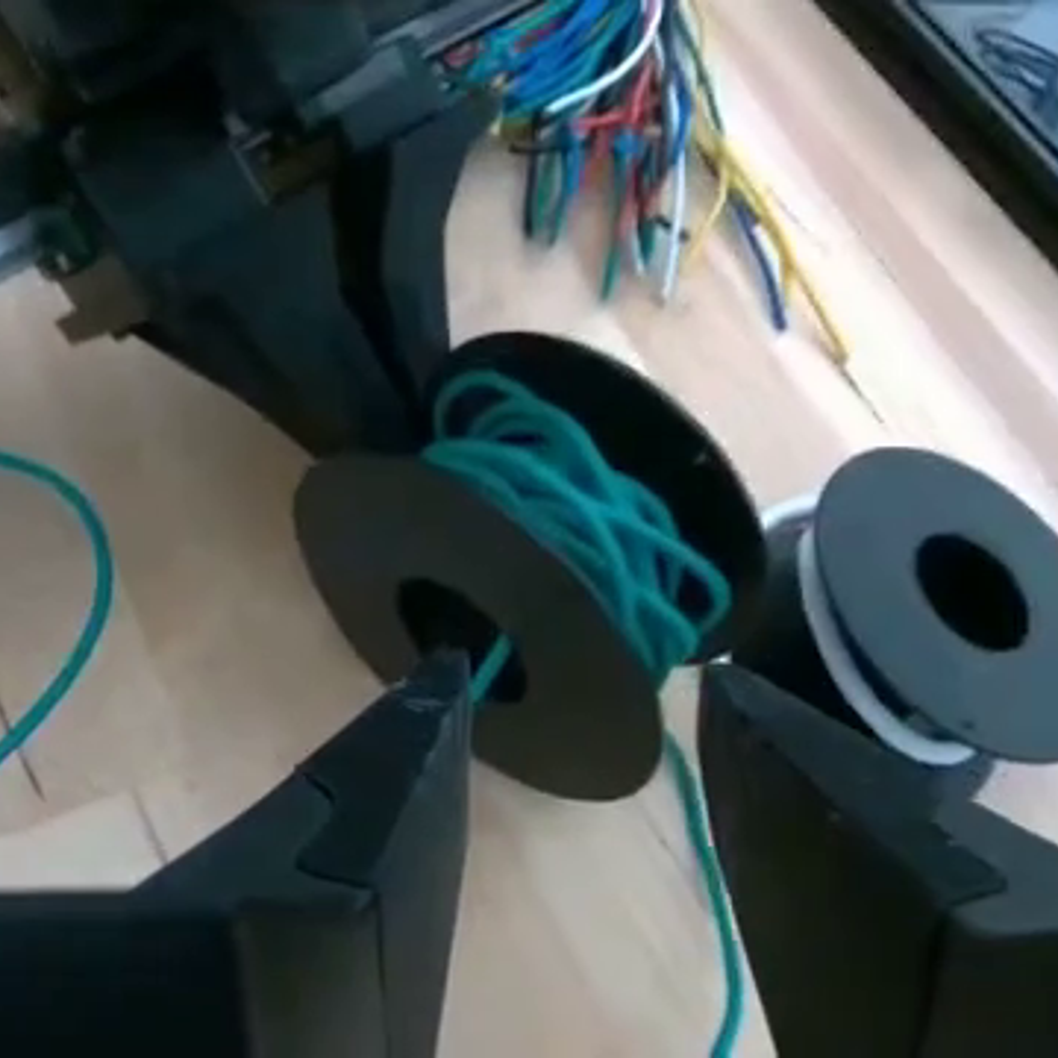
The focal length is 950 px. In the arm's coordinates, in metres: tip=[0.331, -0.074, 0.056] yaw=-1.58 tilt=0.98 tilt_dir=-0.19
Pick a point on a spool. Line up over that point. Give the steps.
Spool: pixel (950, 592)
Where the gripper would land: (466, 851)
Error right in the picture ≈ 0.093 m
Error up in the picture ≈ 0.051 m
Picture right, in the arm's axes = (cos(yaw), sin(yaw)) = (cos(-1.58), sin(-1.58)) = (-0.009, -1.000)
Picture up, in the arm's axes = (-sin(yaw), cos(yaw)) = (1.000, -0.009)
Move = error right × picture right + error up × picture up = 0.093 × (-0.009, -1.000) + 0.051 × (1.000, -0.009) = (0.050, -0.093) m
New position = tip + move = (0.331, -0.074) + (0.050, -0.093) = (0.381, -0.167) m
Length of the move = √(0.050² + (-0.093)²) = 0.106 m
Lined up before the move (within 0.02 m)? 0.106 ≥ 0.02, so no
